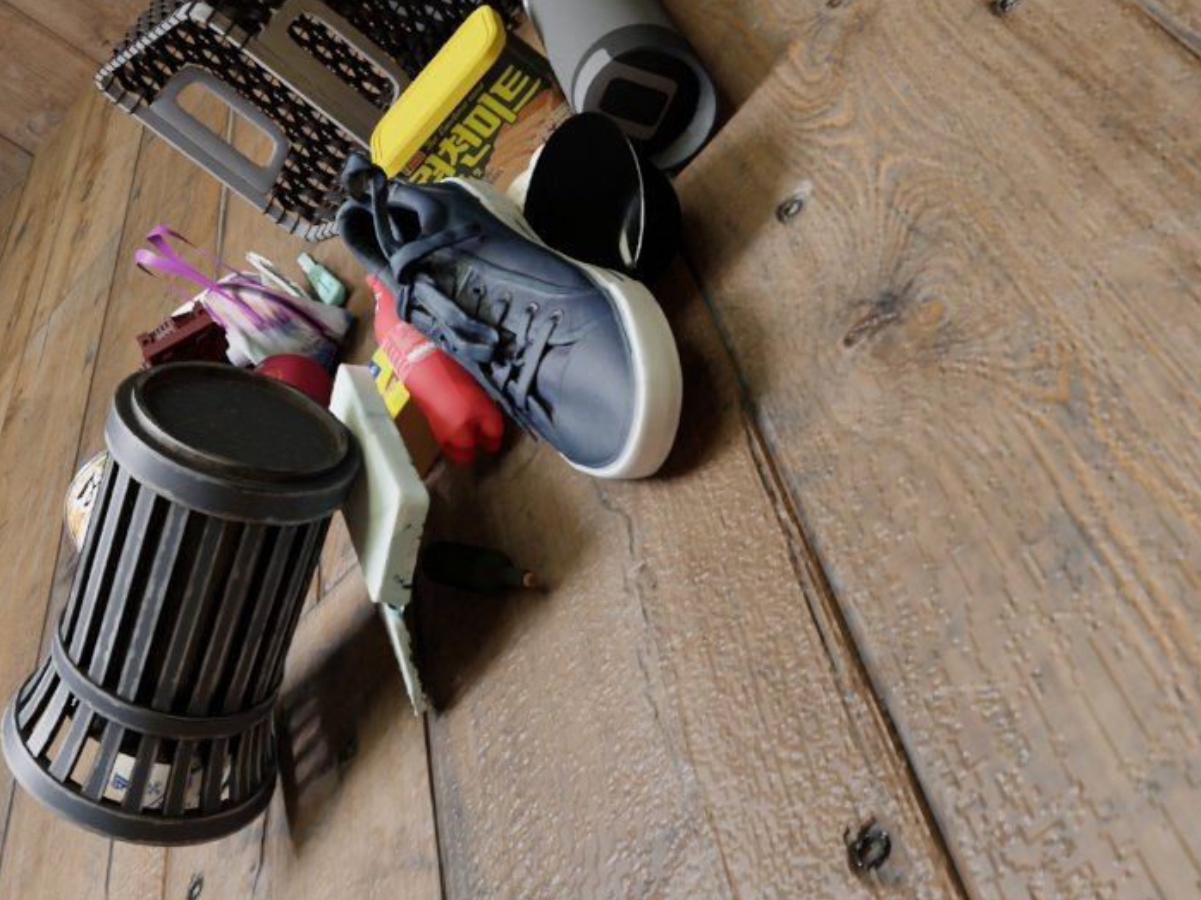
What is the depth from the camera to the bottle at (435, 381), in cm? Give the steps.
Opposite edges: (367, 274), (478, 454)
True span across the line of sight ~ 13.0 cm
Span in the image = sqrt((478 - 367)**2 + (454 - 274)**2) = 211 px
Focal length ~ 1580 px
Depth = focal length * true span / span in the image = 1580 * 13.0 / 211 = 97.3 cm
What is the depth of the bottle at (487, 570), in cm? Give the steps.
Opposite edges: (418, 563), (541, 585)
True span across the line of sight ~ 6.8 cm
Span in the image = sqrt((541 - 418)**2 + (585 - 563)**2) = 125 px
Depth = focal length * true span / span in the image = 1580 * 6.8 / 125 = 86.0 cm
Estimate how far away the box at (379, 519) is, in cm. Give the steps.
Opposite edges: (366, 367), (415, 711)
True span across the line of sight ~ 19.9 cm
Span in the image = sqrt((415 - 366)**2 + (711 - 367)**2) = 347 px
Depth = focal length * true span / span in the image = 1580 * 19.9 / 347 = 90.6 cm
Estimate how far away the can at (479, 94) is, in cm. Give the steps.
Opposite edges: (515, 33), (391, 177)
True span across the line of sight ~ 13.3 cm
Span in the image = sqrt((515 - 391)**2 + (177 - 33)**2) = 190 px
Depth = focal length * true span / span in the image = 1580 * 13.3 / 190 = 110.6 cm
